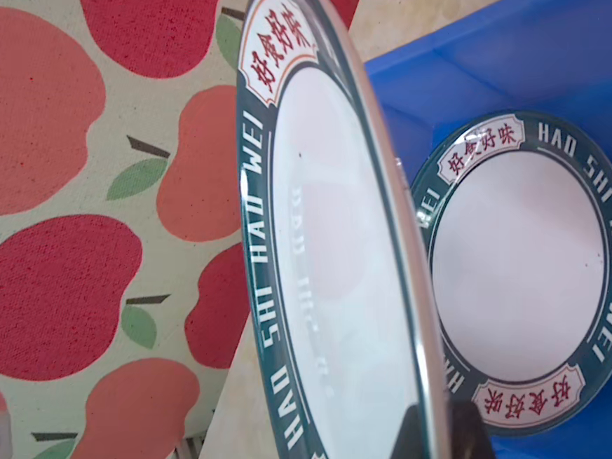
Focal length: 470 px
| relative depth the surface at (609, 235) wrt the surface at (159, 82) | -349 millimeters |
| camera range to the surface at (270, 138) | 185 millimeters |
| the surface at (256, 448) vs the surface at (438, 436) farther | the surface at (256, 448) |
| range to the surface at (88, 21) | 520 millimeters |
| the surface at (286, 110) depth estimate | 167 millimeters |
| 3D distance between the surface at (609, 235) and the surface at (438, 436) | 198 millimeters |
